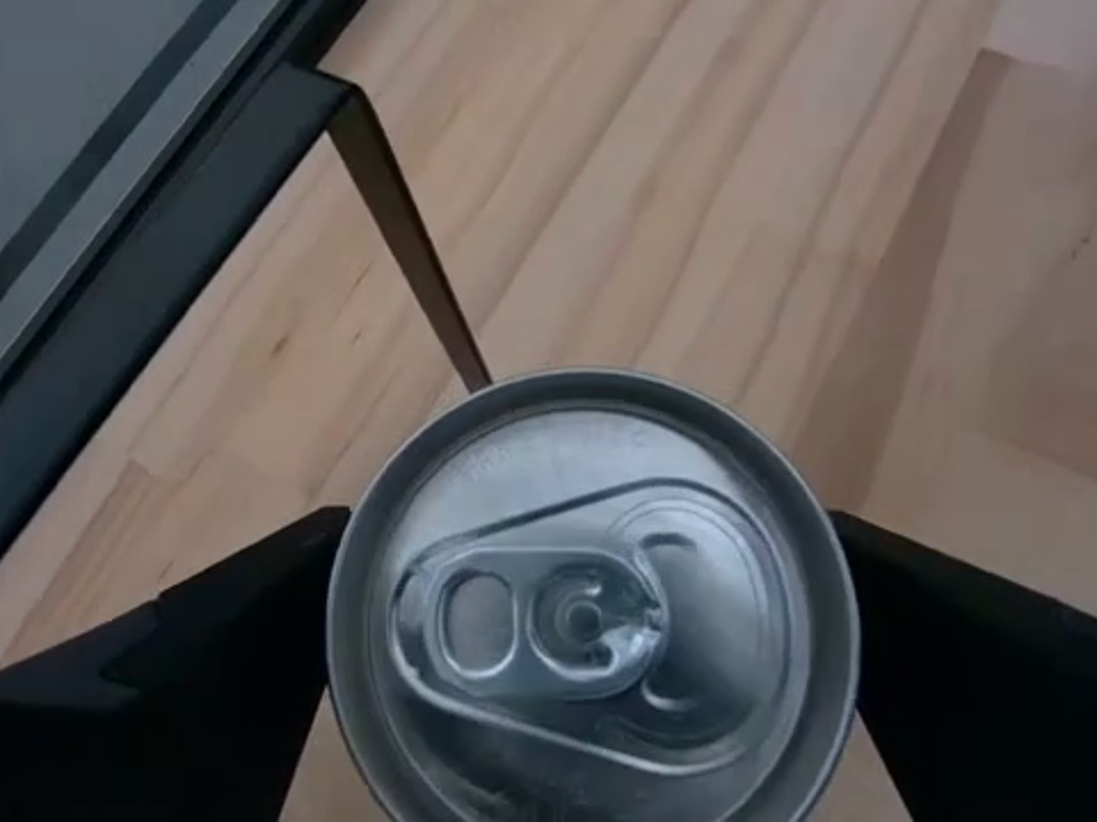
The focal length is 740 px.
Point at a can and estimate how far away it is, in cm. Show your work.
Position in the image: (593, 619)
Endpoints: (330, 595), (853, 595)
Size in the image = 853 - 330 = 523 px
Physical size ≈ 5.6 cm
Depth = focal length · physical size / size in the image = 740 · 5.6 / 523 = 7.9 cm
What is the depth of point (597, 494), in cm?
8.1
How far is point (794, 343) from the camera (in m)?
0.256
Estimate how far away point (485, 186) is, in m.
0.293
